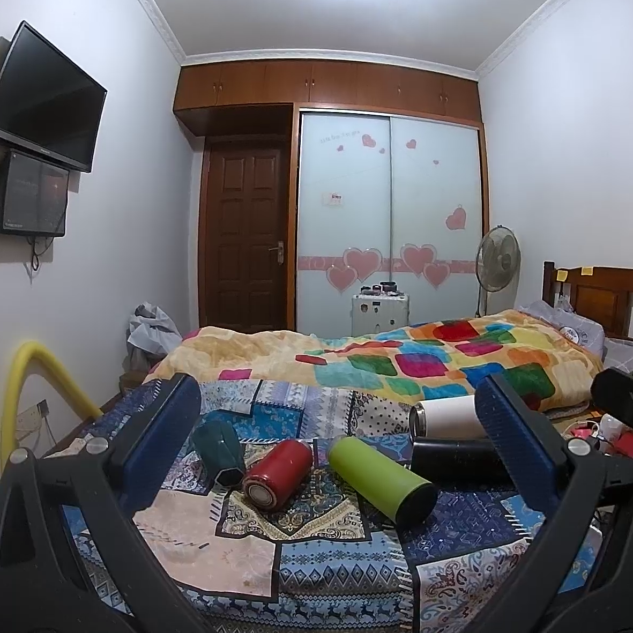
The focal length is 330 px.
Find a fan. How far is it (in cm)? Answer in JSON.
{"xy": [497, 261], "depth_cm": 189.1}
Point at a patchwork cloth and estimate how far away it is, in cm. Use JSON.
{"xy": [327, 561], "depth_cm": 24.1}
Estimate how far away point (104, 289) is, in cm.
143.2
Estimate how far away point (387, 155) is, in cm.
231.6
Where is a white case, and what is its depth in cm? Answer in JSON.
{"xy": [374, 312], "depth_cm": 200.6}
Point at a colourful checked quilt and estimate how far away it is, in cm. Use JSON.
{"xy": [443, 358], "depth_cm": 105.3}
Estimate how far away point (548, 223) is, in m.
1.658
